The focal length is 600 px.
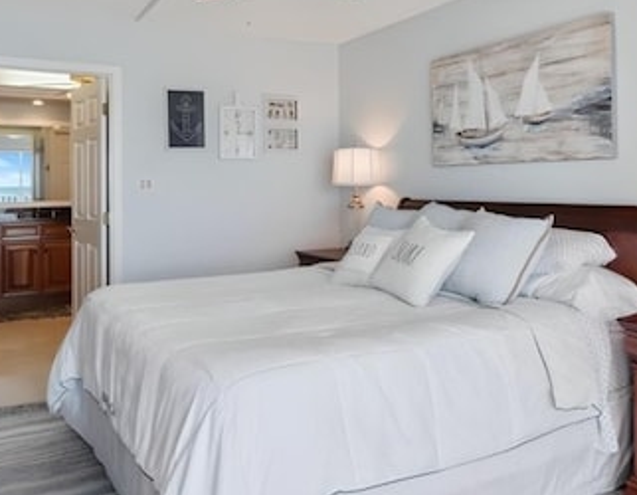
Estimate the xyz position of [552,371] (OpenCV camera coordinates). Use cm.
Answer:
(85, 45, 239)

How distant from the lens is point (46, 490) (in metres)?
2.54

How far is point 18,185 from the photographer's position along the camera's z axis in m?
7.36

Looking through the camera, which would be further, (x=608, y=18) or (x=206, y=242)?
(x=206, y=242)

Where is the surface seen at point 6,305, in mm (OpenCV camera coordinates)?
(-3281, 607, 6103)

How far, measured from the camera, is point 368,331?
2.25 metres

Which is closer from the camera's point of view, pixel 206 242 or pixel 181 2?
pixel 181 2

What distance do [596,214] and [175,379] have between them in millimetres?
2268

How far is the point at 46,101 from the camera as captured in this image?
277 inches

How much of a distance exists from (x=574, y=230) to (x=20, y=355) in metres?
3.87

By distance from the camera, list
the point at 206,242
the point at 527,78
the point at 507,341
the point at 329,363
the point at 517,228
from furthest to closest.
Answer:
the point at 206,242
the point at 527,78
the point at 517,228
the point at 507,341
the point at 329,363

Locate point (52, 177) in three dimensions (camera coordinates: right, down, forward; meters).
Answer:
(-3.48, -0.92, 7.50)

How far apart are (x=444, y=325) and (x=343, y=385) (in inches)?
22.9

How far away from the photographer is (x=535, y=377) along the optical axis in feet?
7.73

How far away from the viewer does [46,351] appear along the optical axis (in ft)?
15.1

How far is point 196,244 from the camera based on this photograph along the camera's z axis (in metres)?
4.58

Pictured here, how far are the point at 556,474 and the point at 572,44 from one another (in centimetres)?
210

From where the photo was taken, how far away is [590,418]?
255cm

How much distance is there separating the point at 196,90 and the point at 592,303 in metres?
3.07

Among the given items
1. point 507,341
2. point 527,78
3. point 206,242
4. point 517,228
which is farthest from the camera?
point 206,242

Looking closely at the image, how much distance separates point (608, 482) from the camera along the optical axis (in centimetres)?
270

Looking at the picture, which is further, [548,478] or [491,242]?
[491,242]

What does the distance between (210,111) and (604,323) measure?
306 cm
